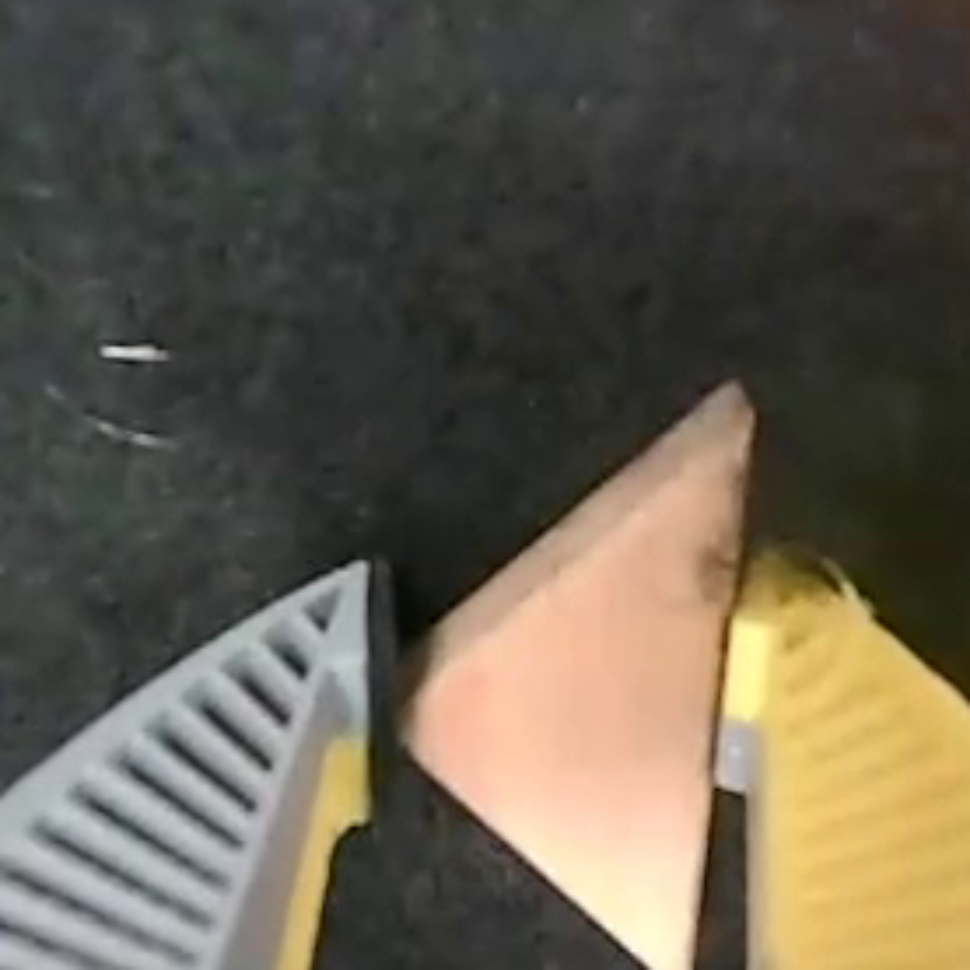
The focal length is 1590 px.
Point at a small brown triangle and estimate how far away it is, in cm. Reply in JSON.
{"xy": [607, 712], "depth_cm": 11.5}
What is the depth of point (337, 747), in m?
0.109
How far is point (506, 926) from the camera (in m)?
0.127
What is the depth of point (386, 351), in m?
0.112
